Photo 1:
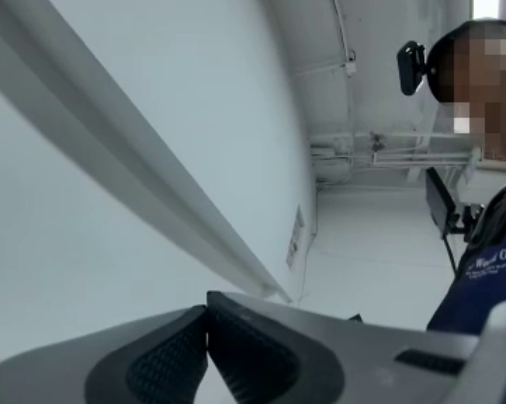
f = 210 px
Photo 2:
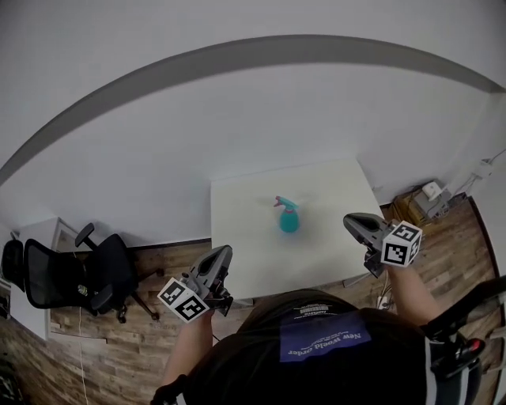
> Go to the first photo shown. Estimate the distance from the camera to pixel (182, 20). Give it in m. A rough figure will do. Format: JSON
{"value_m": 0.5}
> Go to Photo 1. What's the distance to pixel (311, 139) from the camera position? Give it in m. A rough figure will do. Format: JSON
{"value_m": 2.4}
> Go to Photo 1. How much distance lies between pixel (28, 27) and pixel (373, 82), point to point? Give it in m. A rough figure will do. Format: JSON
{"value_m": 2.5}
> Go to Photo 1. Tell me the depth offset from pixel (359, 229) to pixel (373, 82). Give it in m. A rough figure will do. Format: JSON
{"value_m": -0.8}
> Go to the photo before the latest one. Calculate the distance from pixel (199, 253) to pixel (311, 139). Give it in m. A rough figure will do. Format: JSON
{"value_m": 2.0}
